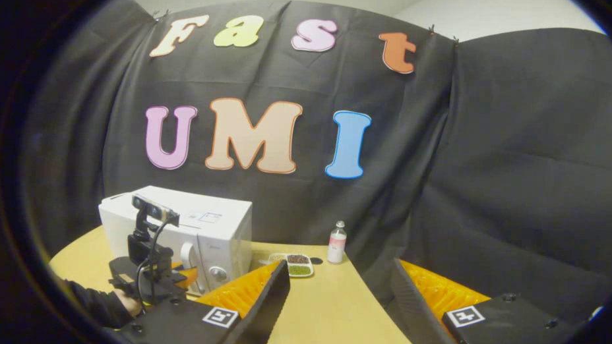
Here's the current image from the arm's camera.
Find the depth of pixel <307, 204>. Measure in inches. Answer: Roughly 34.7 in.
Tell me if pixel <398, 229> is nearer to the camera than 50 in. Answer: Yep
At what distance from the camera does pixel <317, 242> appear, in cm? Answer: Looks like 91.7 cm.
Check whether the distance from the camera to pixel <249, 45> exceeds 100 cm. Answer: Nope
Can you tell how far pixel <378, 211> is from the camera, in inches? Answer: I'd estimate 36.0 in.
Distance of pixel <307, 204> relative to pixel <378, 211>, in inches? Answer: approx 13.0 in
